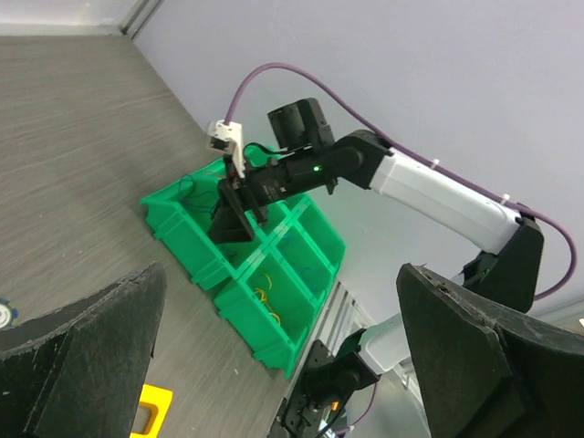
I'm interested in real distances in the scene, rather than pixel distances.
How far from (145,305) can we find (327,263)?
695 millimetres

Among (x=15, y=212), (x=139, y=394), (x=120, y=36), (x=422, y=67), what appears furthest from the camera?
(x=120, y=36)

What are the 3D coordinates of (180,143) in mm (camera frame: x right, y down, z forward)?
(-218, -147, 773)

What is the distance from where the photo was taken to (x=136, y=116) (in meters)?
0.720

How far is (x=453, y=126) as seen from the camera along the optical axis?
74.5cm

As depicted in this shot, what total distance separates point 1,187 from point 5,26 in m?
0.301

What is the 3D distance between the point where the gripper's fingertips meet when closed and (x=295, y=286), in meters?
0.551

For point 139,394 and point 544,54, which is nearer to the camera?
point 139,394

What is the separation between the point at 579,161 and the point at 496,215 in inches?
14.15

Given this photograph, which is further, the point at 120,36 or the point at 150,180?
the point at 120,36

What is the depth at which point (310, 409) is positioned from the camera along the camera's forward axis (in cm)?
66.0

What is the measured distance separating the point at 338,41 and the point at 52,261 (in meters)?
0.608

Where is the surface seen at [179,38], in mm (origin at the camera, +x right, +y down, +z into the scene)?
(-242, -387, 845)

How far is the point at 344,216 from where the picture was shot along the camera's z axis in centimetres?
89.5

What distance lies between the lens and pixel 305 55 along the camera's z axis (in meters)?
0.778

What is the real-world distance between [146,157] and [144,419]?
1.366 ft

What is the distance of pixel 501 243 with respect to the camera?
48.9 cm

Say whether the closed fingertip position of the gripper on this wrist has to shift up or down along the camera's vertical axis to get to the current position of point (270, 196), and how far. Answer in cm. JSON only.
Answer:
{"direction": "up", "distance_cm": 5.0}

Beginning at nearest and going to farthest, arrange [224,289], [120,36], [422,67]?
[224,289]
[422,67]
[120,36]

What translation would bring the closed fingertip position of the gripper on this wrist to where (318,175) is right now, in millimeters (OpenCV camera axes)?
(38, -76, 378)

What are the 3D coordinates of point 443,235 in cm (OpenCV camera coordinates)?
(32.4, 3.6, 83.8)

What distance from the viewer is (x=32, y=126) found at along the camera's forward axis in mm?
548

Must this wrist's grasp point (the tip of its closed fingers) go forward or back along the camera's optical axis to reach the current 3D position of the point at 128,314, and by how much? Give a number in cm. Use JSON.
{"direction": "back", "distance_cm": 3.9}

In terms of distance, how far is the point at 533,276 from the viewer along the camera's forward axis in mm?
478

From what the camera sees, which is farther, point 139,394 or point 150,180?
point 150,180

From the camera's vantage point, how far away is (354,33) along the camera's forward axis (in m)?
0.735

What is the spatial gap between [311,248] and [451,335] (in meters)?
0.693
